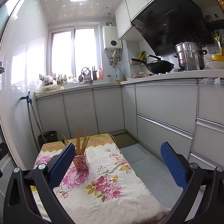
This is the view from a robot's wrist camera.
Is the wok at (160, 66) less than 600 millimeters out from the lens? (Y/N)
N
Is the floral cloth at (103, 182) nearer than 940 millimeters to the camera or not? (Y/N)
Y
Could you estimate how far the steel pot at (180, 56) is from the camera (mm)? Roughly is fine.
648 millimeters
Please identify which of point (72, 64) and point (108, 162) is nearest the camera.
Point (108, 162)
Any idea how far point (80, 132) is from the pink perforated holder at (81, 162) (mm)? Roughly is fine.
963 millimeters
